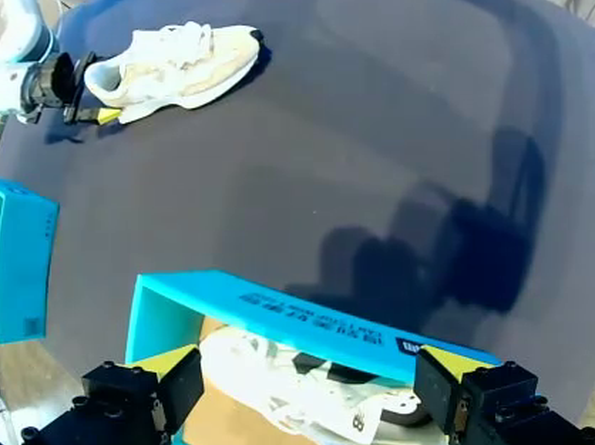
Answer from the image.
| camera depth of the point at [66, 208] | 0.472 metres |
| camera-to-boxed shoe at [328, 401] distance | 0.229 metres |
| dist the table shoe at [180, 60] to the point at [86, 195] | 0.306 metres |
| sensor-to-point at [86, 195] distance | 0.457 metres |
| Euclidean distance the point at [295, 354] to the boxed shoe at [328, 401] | 0.059 metres |
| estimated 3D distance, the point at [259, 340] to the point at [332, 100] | 0.300 metres |
